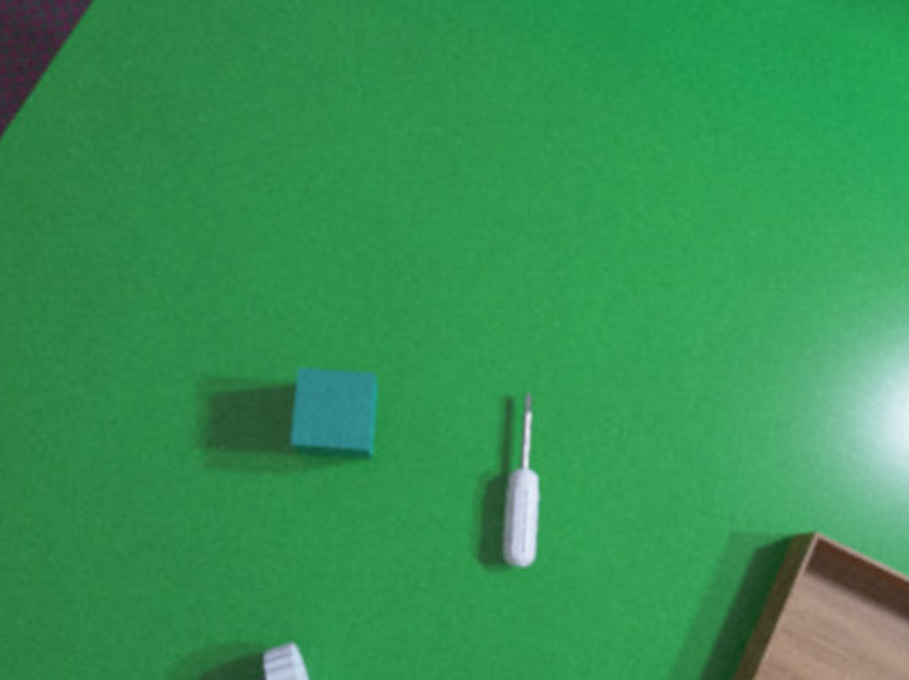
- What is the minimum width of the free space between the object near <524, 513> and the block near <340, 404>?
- 73 mm
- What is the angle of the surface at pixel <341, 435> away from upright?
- 90°
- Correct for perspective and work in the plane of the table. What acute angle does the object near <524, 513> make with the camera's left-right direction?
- 86°
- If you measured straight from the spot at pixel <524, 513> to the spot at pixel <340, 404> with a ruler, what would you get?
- 109 mm
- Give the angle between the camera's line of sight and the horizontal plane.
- 76°
